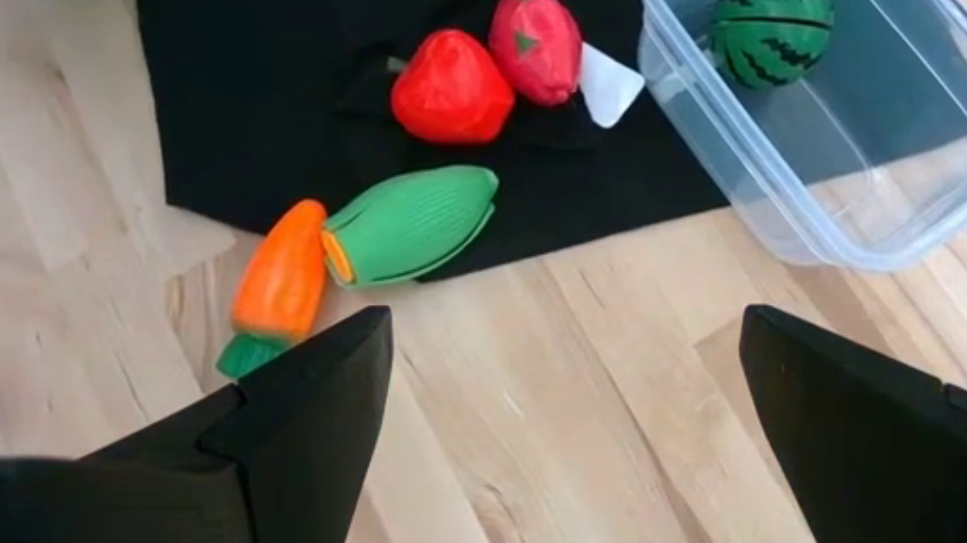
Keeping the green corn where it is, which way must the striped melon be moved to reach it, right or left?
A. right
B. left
B.
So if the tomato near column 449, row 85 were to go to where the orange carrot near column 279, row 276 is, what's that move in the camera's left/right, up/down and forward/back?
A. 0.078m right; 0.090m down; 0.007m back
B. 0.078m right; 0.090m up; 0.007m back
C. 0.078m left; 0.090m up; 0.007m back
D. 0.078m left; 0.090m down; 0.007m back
D.
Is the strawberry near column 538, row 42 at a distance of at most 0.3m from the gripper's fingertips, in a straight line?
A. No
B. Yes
B.
